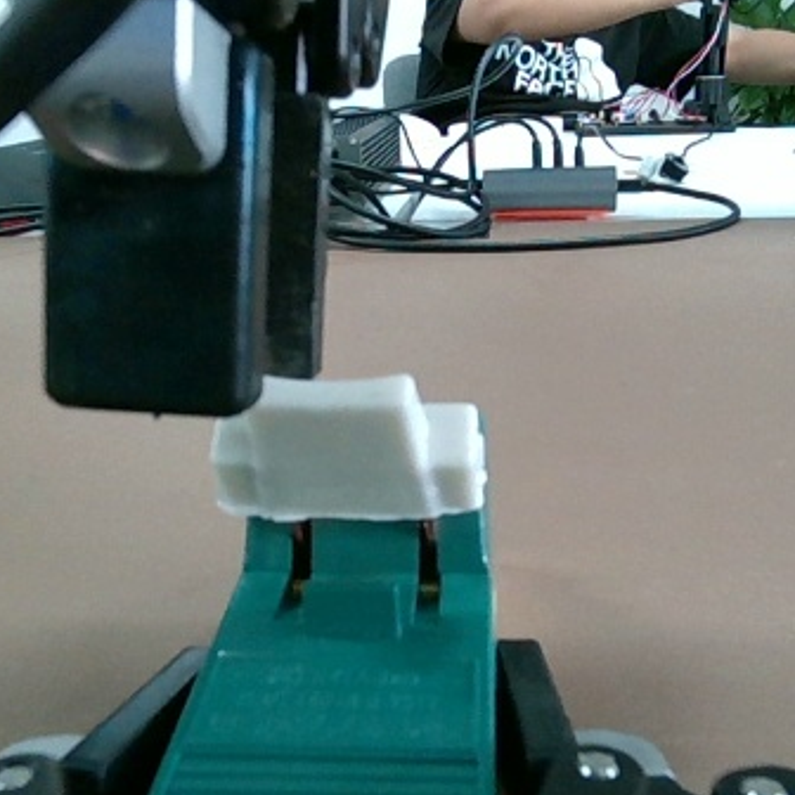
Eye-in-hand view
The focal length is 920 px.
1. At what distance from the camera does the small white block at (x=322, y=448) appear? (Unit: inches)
roughly 5.7 in
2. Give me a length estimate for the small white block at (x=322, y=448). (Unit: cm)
roughly 4.5 cm
